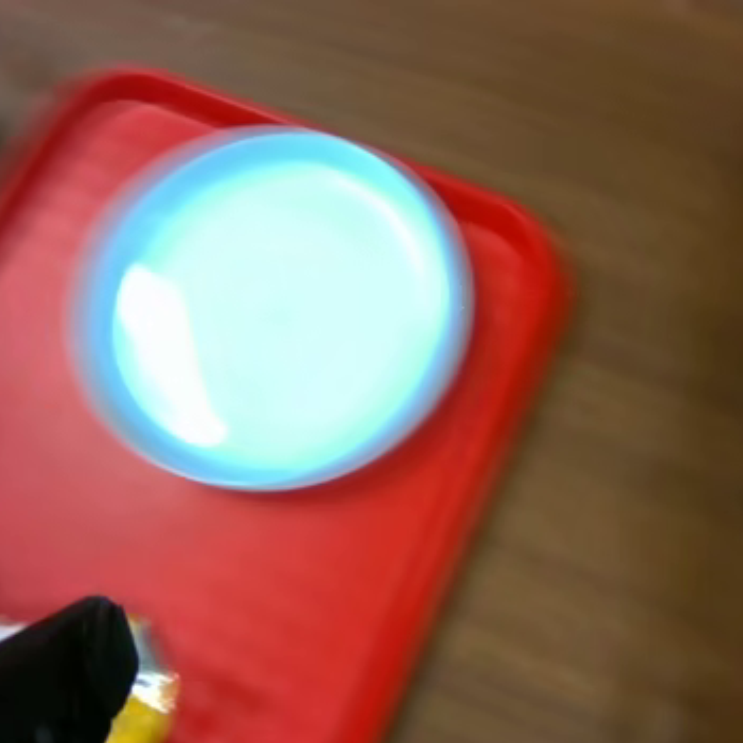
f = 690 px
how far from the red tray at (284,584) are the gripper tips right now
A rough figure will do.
10 inches
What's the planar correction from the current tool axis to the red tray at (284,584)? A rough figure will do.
left by 3 inches, then down by 6 inches
